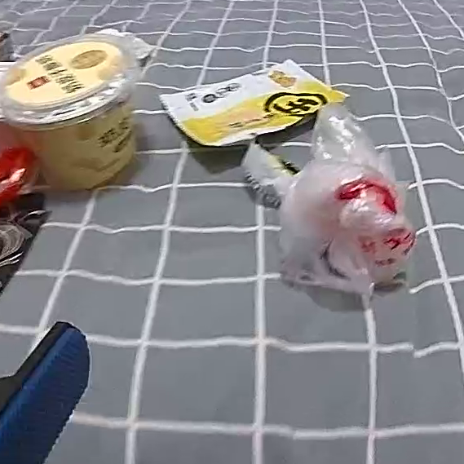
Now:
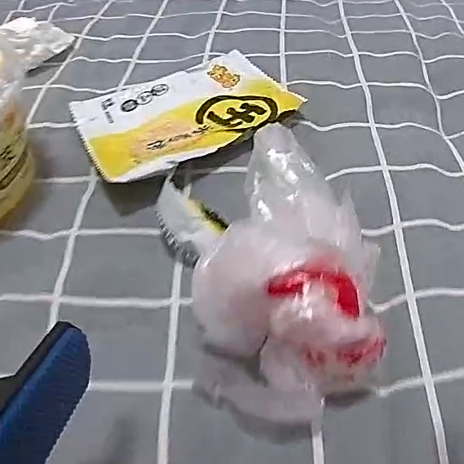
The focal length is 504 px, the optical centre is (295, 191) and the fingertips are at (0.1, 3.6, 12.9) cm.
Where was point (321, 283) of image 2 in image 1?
[373, 191]
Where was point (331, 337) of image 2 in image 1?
[379, 227]
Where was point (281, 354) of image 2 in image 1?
[344, 247]
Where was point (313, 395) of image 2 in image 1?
[366, 278]
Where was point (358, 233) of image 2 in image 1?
[393, 176]
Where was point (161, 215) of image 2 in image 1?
[246, 170]
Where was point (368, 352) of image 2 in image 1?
[404, 241]
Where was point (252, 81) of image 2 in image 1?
[305, 83]
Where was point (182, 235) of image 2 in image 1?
[264, 181]
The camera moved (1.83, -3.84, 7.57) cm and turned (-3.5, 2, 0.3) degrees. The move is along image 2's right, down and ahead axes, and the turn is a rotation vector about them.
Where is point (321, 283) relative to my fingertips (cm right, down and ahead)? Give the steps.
Match in image 1: (373, 191)
Lens distortion: small
Without the rotation = (373, 191) rotated by (3.5, -2, -0.3) degrees = (355, 160)
Shift in y = 160 - 283 = -123 px
Pixels from centre = 160 - 191 = -31 px
Depth = (focal length * move down - pixels from centre * move ahead) / shift = (504 * (-3.84) - (-31) * 7.57) / (-123) = (-1935.36 - (-234.67)) / (-123) = -1700.69 / (-123) = 13.8 cm
Right of the camera = (x - centre x) * depth / focal length = (321 - 295) * 13.8 / 504 = 0.7 cm
Down from the camera = (y - centre y) * depth / focal length = (283 - 191) * 13.8 / 504 = 2.5 cm
From the fingertips = (right, down, depth) - fingertips = (0.7, 2.5, 13.8) - (0.1, 3.6, 12.9) = (0.6, -1.1, 0.9) cm
If I closed now, would that point be between the fingertips? maybe
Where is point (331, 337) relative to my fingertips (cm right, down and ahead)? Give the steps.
Match in image 1: (379, 227)
Lens distortion: small
Without the rotation = (379, 227) rotated by (3.5, -2, -0.3) degrees = (361, 196)
Shift in y = 196 - 337 = -141 px
Pixels from centre = 196 - 191 = 5 px
Depth = (focal length * move down - pixels from centre * move ahead) / shift = (504 * (-3.84) - 5 * 7.57) / (-141) = (-1935.36 - 37.85) / (-141) = -1973.21 / (-141) = 14.0 cm
Right of the camera = (x - centre x) * depth / focal length = (331 - 295) * 14.0 / 504 = 1.0 cm
Down from the camera = (y - centre y) * depth / focal length = (337 - 191) * 14.0 / 504 = 4.1 cm
From the fingertips = (right, down, depth) - fingertips = (1.0, 4.1, 14.0) - (0.1, 3.6, 12.9) = (0.9, 0.5, 1.1) cm
If I closed now, would that point be between the fingertips? maybe
